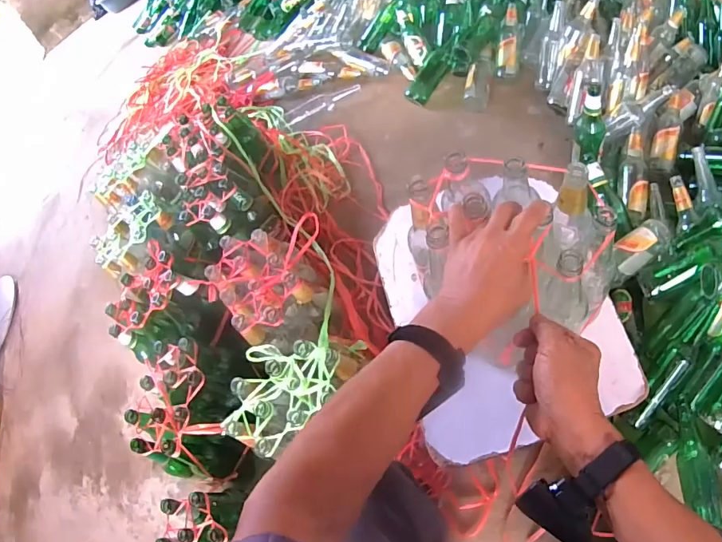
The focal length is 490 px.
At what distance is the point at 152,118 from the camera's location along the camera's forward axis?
1.754 metres

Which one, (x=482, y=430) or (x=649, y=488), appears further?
(x=482, y=430)

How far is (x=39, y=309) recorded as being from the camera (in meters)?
1.482

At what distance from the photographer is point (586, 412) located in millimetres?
347

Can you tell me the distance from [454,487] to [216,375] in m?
0.487

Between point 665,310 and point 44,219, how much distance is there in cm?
216.8

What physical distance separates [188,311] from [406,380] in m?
0.743

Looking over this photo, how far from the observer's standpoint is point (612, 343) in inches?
25.69

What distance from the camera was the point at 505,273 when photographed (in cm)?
43.4

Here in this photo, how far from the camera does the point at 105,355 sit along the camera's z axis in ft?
4.114

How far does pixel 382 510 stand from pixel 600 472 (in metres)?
0.211

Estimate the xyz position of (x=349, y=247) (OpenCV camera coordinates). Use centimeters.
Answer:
(-2.7, -5.3, 110.6)

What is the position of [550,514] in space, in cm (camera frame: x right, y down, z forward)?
(14.8, 19.6, 34.0)

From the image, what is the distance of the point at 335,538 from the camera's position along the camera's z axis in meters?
0.296

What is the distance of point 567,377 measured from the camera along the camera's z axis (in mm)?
371

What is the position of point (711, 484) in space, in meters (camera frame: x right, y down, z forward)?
(0.565, 0.347, 0.599)

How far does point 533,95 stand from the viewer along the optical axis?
3.949 ft

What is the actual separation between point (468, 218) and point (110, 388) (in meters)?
1.119

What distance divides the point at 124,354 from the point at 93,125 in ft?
4.447
